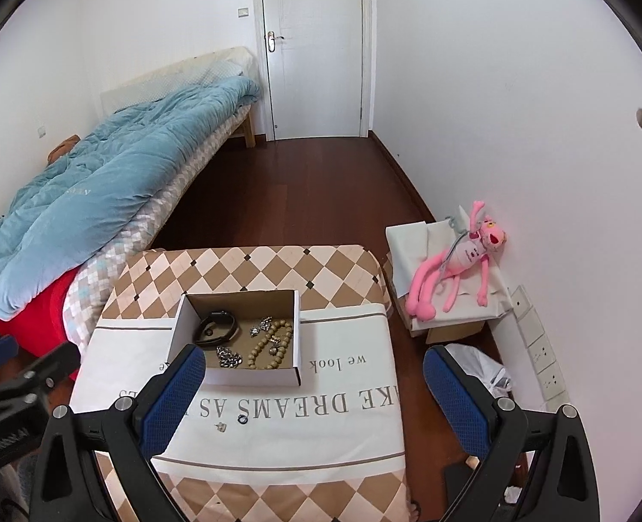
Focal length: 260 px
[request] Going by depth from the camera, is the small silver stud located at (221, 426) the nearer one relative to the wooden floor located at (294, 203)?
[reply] Yes.
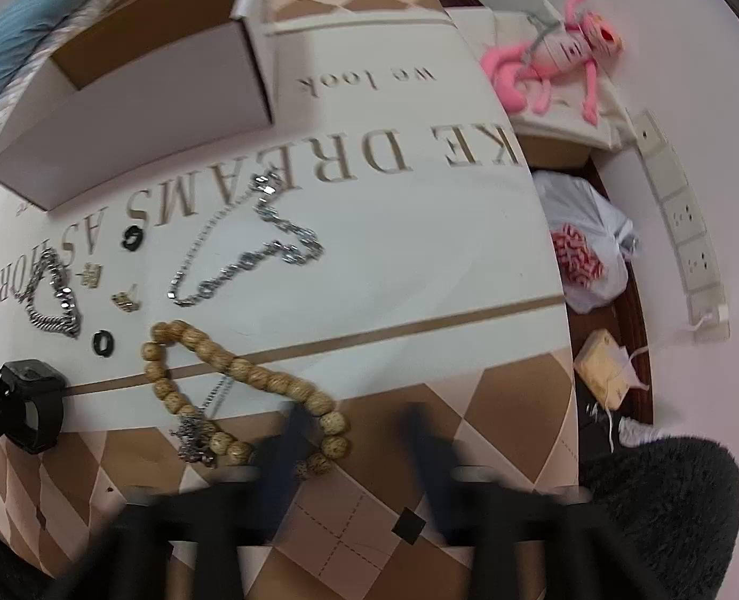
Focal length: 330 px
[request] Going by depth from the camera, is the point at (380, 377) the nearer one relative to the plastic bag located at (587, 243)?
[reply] Yes.
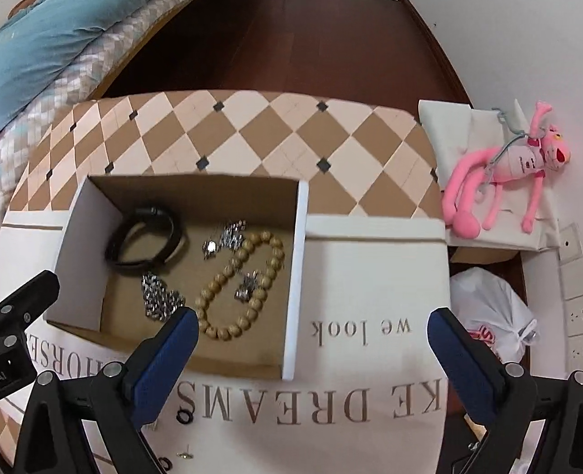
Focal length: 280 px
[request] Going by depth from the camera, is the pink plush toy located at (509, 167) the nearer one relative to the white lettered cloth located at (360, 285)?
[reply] No.
